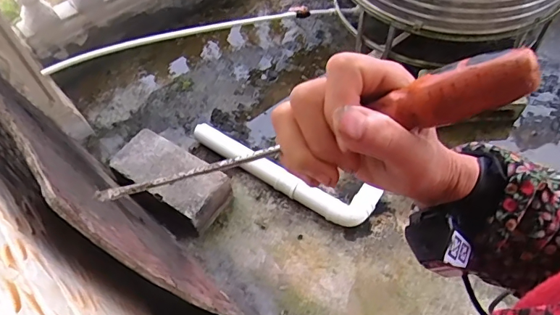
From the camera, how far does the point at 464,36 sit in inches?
62.11

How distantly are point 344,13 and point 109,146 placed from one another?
1111 millimetres

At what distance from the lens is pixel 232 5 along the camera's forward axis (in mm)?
2214

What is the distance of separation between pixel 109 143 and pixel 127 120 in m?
0.131

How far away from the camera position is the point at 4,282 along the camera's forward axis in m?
0.414

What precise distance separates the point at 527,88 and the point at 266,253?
4.421ft

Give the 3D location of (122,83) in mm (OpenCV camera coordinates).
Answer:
(-699, -328, 2036)

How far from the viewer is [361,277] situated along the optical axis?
1.430 m

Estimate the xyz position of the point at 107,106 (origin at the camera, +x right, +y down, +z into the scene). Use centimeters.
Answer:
(-73.7, -21.8, 196.7)

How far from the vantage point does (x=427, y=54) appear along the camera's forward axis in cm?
178.3

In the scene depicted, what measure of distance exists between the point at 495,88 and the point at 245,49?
1951mm

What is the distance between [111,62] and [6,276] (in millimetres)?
1839

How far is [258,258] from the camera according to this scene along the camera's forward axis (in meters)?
1.488

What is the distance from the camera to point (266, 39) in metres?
2.042

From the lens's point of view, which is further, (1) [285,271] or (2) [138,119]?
(2) [138,119]

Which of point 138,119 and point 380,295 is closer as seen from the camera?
point 380,295

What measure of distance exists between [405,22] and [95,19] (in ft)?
4.281

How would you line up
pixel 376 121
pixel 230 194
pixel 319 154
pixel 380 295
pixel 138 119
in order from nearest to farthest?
1. pixel 376 121
2. pixel 319 154
3. pixel 380 295
4. pixel 230 194
5. pixel 138 119

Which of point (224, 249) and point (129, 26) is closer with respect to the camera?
point (224, 249)

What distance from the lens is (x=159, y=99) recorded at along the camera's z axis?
1.954m

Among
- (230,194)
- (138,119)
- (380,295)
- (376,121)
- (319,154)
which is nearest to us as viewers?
(376,121)

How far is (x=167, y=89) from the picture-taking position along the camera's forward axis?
1.976 m

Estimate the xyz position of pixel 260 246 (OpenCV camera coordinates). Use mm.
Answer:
(-65, 299, 1503)
